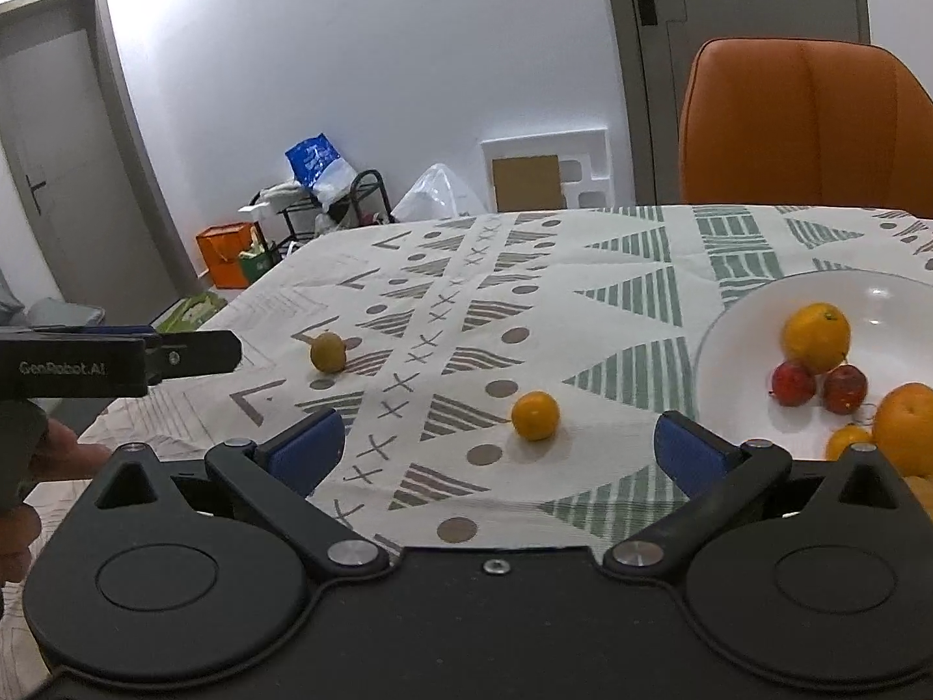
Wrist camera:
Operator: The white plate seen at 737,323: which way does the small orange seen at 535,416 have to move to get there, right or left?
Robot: Right
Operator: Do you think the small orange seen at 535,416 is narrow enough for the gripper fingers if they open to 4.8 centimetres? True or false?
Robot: True
